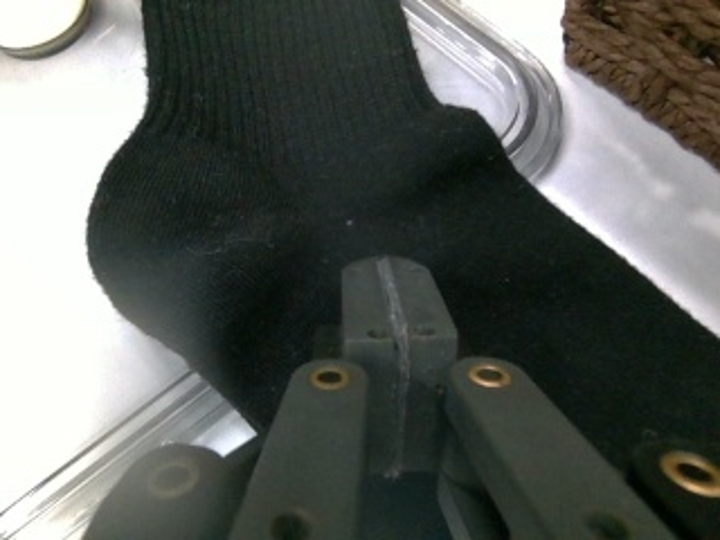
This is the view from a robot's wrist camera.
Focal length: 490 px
Hey, which is nearer the camera, pixel (x=208, y=176) or pixel (x=651, y=106)? Return JSON. -> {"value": "pixel (x=208, y=176)"}
I need the actual distance from the sock at (x=291, y=169) to pixel (x=34, y=469), not the on-screen one. In cm, please. A rough figure will do. Return JSON. -> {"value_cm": 9}
I want to know how far the sock at (x=291, y=169) is from the camera. In cm, please. A rough figure will do. Return JSON. -> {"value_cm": 11}
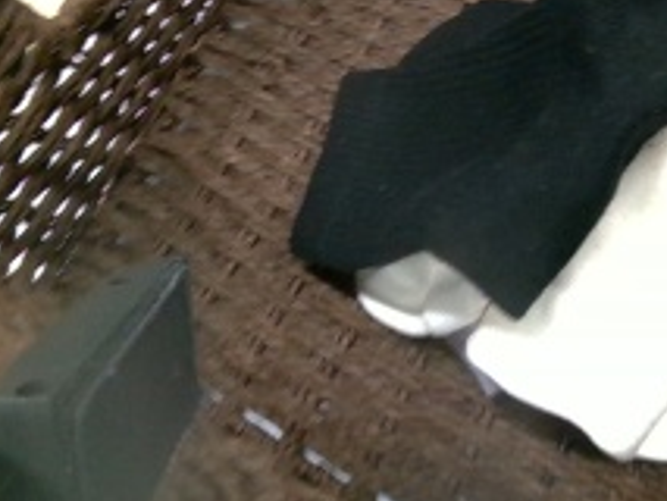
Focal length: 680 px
Hey, which is nearer the camera, pixel (x=280, y=327) or the black sock at (x=511, y=136)? Return JSON. -> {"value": "black sock at (x=511, y=136)"}
I need the actual distance from the white sock at (x=665, y=299) to the basket floor at (x=242, y=346), not the on-screen one. In cm, please. A rough figure will do. Return JSON. -> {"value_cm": 14}
I want to know how far the white sock at (x=665, y=299) is from the camera. In cm, please. A rough figure will do. Return JSON. -> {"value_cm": 16}
